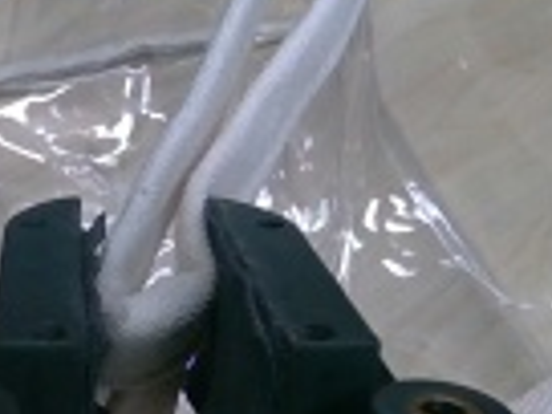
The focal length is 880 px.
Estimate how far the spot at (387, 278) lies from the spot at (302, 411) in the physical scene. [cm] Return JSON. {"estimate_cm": 27.2}
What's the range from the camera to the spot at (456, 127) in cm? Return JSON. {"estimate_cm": 40.6}
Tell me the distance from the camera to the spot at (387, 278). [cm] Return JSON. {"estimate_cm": 35.0}
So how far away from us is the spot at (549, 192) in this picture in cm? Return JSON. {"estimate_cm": 39.7}
